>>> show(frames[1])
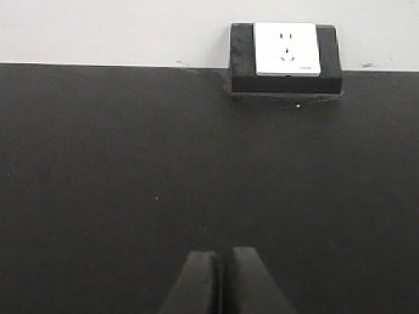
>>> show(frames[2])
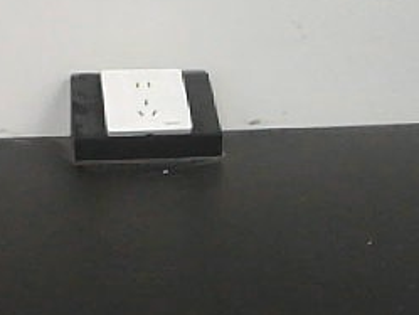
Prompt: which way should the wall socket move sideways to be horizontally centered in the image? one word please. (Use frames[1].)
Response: left

